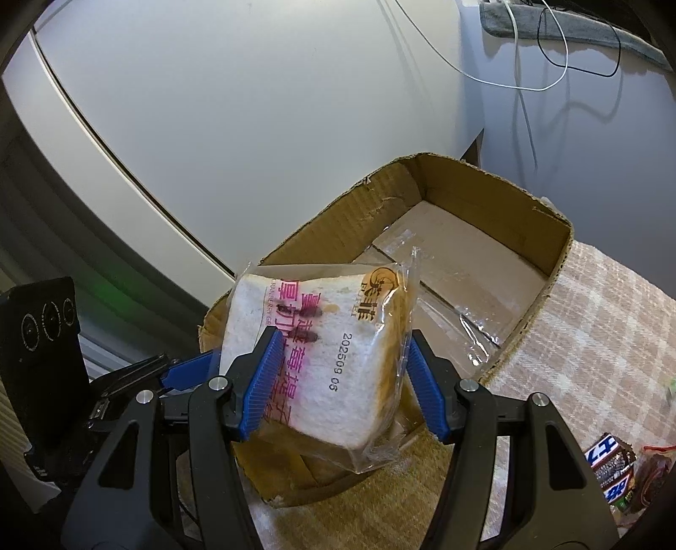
Query: From where this photo was taken, how far away is the point at <501, 103> in inches?
Result: The point at <501, 103> sits about 16.6 inches away.
Query: Relative to the camera, is the point at <130, 308> nearer than the point at <433, 241>?
Result: Nope.
Query: Give me the depth of the point at <544, 175>. (Unit: inches)
Result: 18.5 inches or so.
Query: The point at <346, 93> vs the point at <274, 291>: how much deeper into the scene is the first in inches?
Result: Estimated 4.5 inches.
Query: Give me the range from the camera to the point at <302, 417>. (Unit: inches)
Result: Around 3.8 inches.
